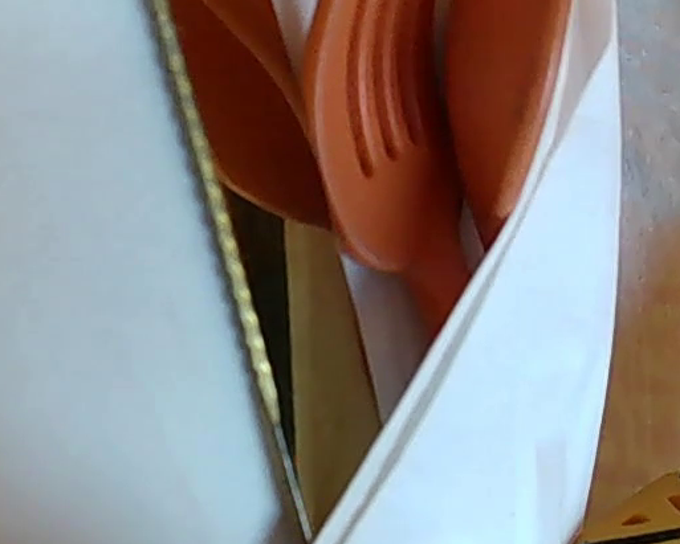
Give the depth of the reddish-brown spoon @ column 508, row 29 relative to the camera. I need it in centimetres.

about 8.5 centimetres

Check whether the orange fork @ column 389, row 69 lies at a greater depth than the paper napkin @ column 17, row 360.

yes

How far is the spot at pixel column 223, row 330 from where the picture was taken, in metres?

about 0.082 metres

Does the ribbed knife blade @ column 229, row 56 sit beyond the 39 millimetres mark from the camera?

yes

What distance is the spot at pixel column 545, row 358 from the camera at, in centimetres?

about 10.5 centimetres

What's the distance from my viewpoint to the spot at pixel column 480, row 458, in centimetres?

about 10.1 centimetres

